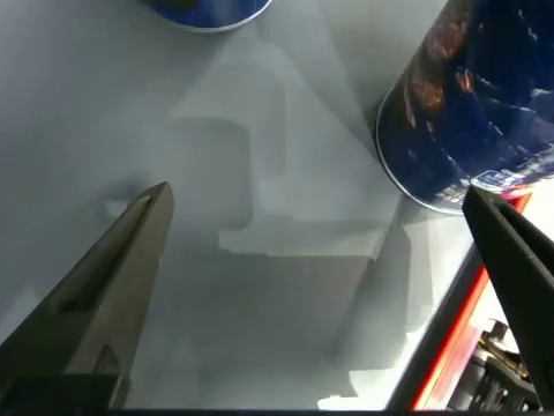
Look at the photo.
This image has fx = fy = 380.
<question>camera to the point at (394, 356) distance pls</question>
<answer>approximately 14.3 cm</answer>
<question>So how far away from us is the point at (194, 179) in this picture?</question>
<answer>approximately 15.8 cm</answer>
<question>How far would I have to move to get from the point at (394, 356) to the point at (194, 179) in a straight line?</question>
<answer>approximately 10.6 cm</answer>
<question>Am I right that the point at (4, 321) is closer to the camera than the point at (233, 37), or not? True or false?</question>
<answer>true</answer>
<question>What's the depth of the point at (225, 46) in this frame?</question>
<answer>approximately 16.9 cm</answer>
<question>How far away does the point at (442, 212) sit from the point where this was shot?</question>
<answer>approximately 15.4 cm</answer>
